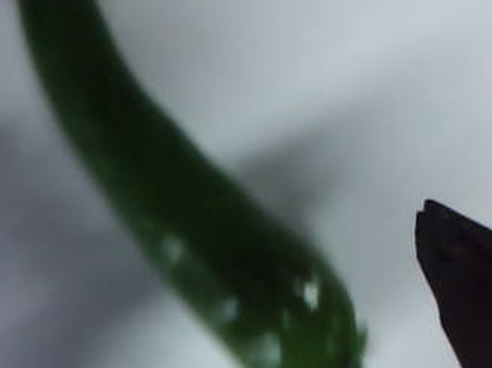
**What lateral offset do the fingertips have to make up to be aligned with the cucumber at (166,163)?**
Left by 0.2 inches

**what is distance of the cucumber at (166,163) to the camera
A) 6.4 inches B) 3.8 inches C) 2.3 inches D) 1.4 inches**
A

